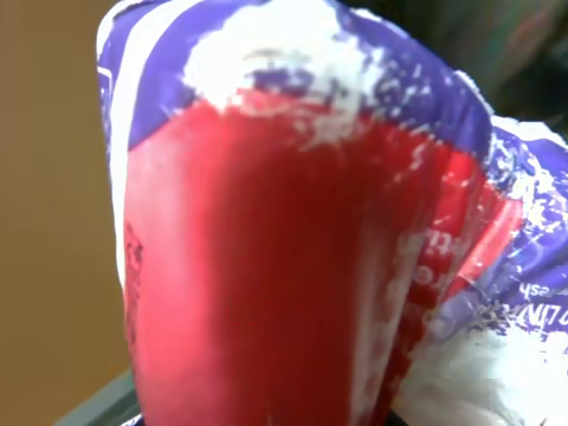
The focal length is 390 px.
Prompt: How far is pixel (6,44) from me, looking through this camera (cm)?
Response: 25.4 cm

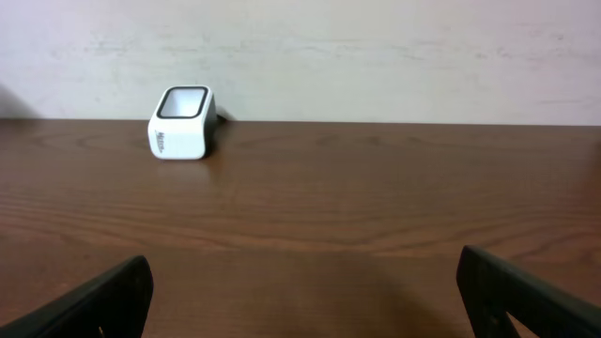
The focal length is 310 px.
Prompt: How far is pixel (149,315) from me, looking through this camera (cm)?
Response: 26.0 cm

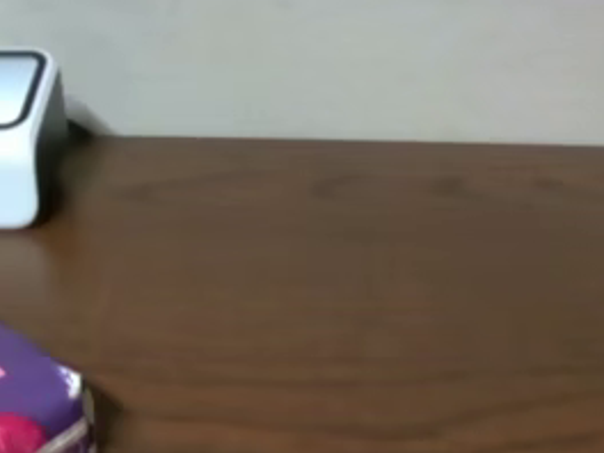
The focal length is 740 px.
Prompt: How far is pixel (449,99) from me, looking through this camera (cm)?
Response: 59.3 cm

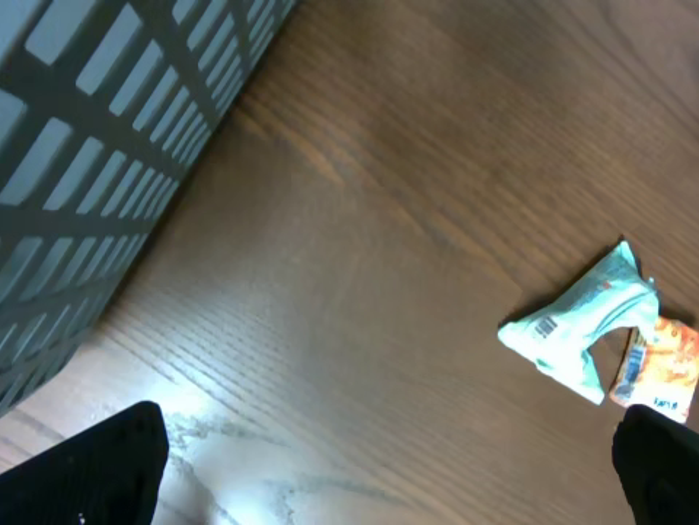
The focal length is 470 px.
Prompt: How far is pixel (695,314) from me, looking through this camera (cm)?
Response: 37.6 cm

